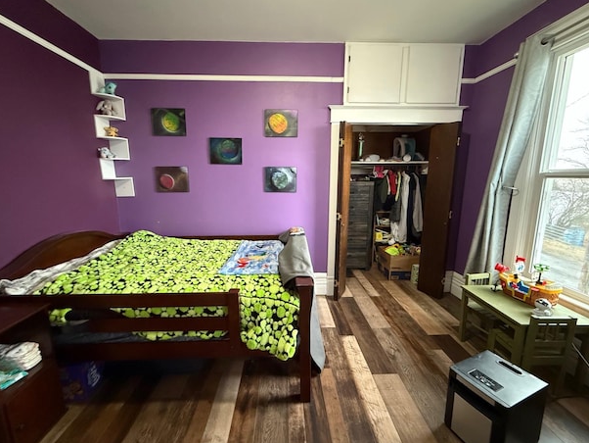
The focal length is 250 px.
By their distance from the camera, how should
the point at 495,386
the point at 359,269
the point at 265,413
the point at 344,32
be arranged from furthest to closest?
the point at 359,269, the point at 344,32, the point at 265,413, the point at 495,386

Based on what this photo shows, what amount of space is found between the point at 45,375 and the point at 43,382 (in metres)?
0.03

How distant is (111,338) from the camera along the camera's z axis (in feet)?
4.82

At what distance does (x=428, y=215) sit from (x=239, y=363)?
2.47 m

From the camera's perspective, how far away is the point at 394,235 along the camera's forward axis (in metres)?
3.63

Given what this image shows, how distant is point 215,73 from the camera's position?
2.50 metres

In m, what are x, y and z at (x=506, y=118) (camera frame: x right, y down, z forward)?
(1.72, -0.84, 2.05)

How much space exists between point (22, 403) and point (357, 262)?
335 centimetres

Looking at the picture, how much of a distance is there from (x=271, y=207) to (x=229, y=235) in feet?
1.84

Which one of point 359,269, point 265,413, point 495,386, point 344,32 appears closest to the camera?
point 495,386

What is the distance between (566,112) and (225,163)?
283cm

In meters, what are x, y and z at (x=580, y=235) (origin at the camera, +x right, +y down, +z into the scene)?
(1.96, 0.10, 1.74)

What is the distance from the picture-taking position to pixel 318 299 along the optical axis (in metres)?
2.85

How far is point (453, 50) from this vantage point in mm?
2526

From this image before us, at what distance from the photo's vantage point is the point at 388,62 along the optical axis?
2.52 meters

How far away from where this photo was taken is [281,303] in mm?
1484

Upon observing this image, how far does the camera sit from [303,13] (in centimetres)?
203

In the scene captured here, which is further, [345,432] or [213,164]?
[213,164]

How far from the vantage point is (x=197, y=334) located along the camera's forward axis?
1.48 m

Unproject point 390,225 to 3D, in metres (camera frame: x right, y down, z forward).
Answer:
(1.42, 0.06, 3.73)

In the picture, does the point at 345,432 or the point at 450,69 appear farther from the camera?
the point at 450,69

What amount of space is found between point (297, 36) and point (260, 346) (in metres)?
2.67

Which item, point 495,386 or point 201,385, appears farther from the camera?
point 201,385
